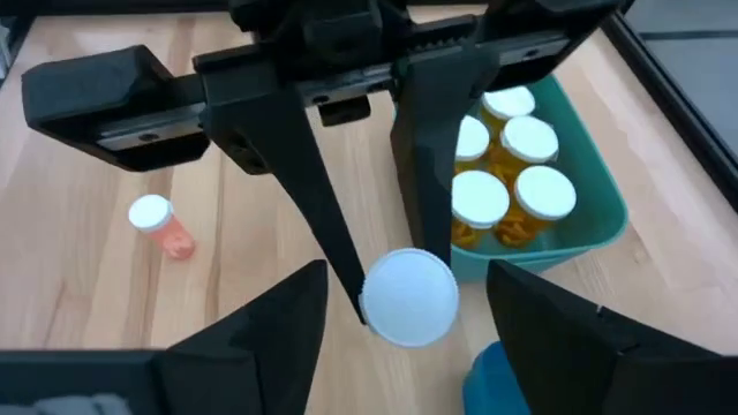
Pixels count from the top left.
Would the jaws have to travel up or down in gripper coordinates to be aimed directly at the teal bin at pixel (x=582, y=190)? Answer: Down.
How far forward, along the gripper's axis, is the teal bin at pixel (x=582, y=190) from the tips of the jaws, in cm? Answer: 18.4 cm.
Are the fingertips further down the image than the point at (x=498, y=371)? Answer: No.
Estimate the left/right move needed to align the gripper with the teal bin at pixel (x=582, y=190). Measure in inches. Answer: Right: 6.2 in.
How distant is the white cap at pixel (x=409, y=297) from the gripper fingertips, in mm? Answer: 10 mm.
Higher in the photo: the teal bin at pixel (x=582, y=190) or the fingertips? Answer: The teal bin at pixel (x=582, y=190).
